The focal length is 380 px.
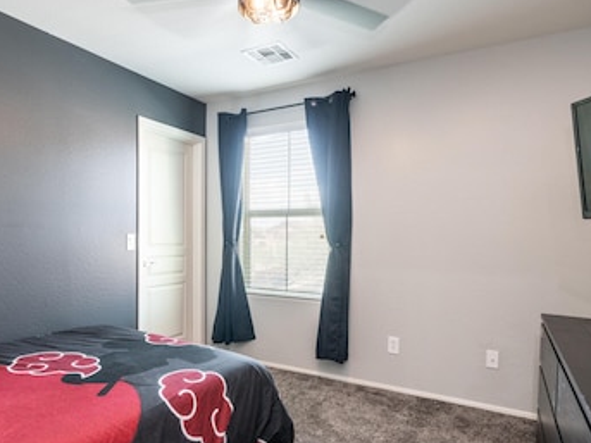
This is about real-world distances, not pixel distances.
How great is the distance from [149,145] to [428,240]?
2.42 m

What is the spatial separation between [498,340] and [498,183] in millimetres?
1046

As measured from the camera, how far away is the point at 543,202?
2.57 metres

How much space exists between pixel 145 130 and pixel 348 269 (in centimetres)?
204

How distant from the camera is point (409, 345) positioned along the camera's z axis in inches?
114

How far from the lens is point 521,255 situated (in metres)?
2.61

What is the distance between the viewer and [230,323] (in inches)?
136

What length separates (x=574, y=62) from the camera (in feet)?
8.29

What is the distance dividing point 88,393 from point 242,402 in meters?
0.67

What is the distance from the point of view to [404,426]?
239 cm

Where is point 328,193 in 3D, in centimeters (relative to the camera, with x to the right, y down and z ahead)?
(24, -21, 312)

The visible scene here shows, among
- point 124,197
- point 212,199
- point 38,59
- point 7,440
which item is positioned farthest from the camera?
point 212,199

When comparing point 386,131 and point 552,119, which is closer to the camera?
point 552,119

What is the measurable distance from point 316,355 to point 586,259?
195 centimetres

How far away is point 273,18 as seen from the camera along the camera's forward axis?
1.69 metres

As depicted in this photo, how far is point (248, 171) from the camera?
360 cm

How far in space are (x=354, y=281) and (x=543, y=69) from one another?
1877 millimetres

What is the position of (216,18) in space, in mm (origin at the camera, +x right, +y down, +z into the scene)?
(-474, -1167, 2212)

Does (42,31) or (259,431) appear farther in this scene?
(42,31)

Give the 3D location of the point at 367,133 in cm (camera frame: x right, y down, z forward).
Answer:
(54, -68, 307)

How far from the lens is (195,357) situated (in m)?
1.85

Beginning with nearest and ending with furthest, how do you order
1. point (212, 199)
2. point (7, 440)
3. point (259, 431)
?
point (7, 440), point (259, 431), point (212, 199)

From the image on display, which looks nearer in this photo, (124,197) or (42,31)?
(42,31)
